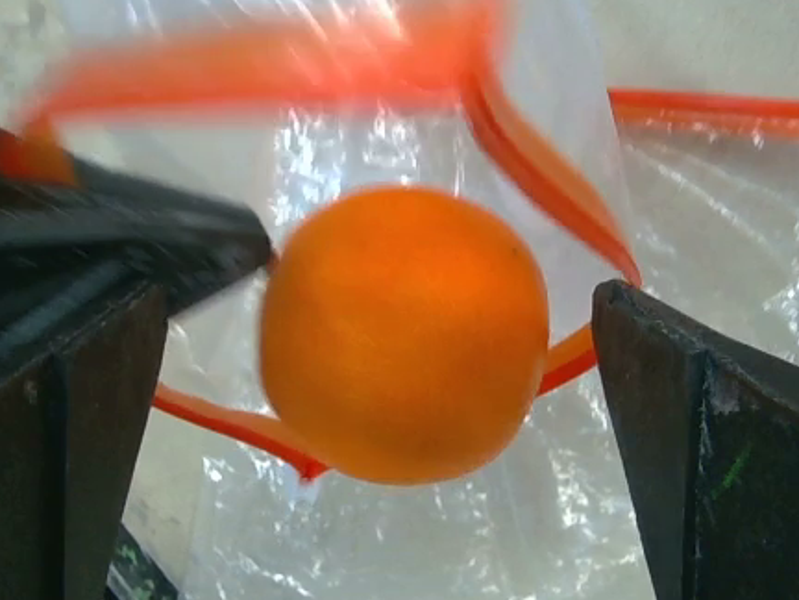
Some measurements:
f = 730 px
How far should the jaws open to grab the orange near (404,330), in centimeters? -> Approximately 6.4 centimetres
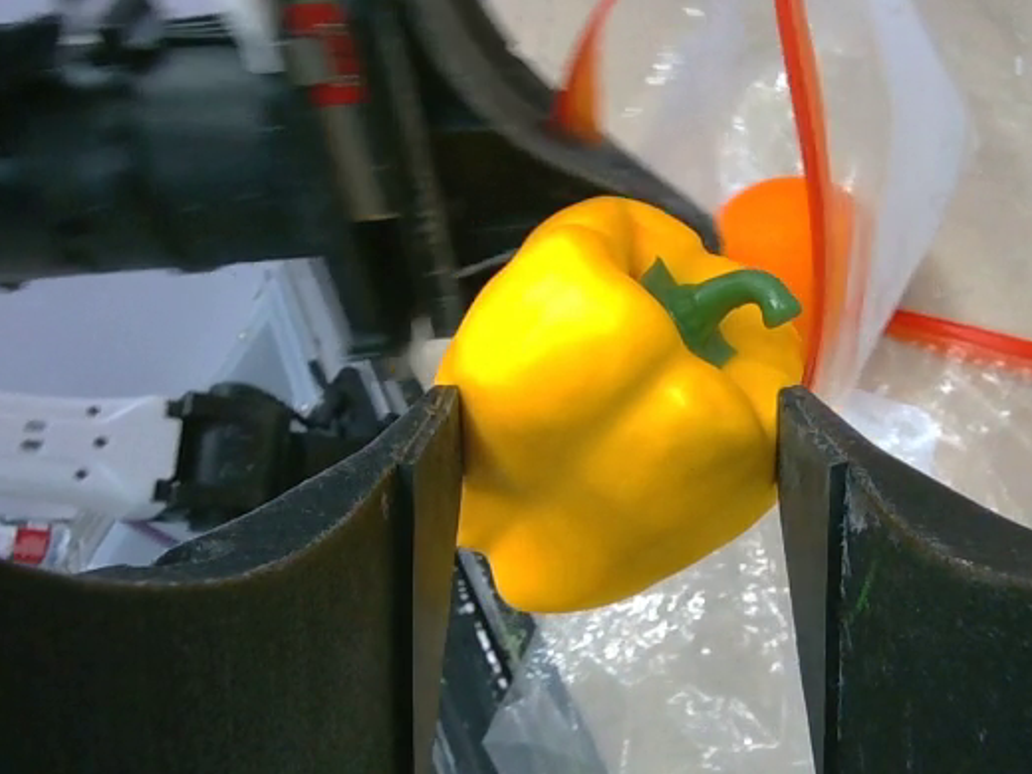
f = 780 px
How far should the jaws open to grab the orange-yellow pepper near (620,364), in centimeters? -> Approximately 6.4 centimetres
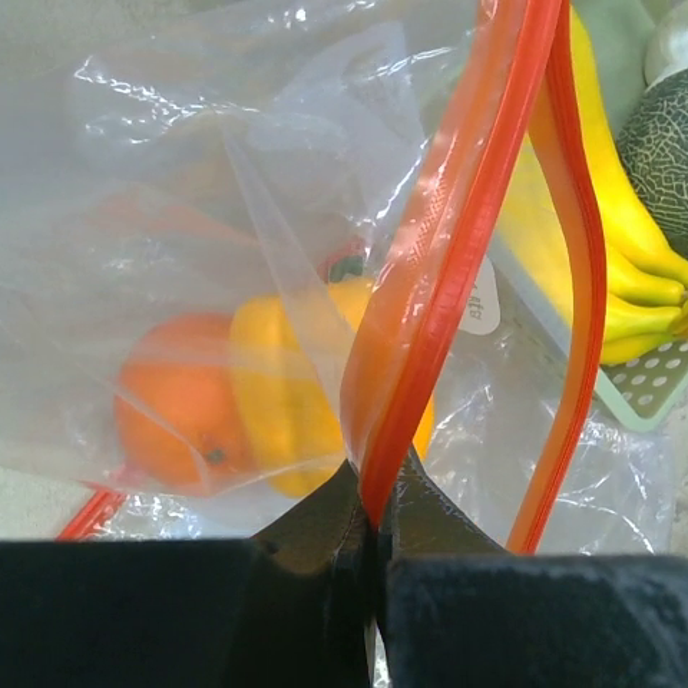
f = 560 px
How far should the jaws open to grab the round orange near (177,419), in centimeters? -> Approximately 5.9 centimetres
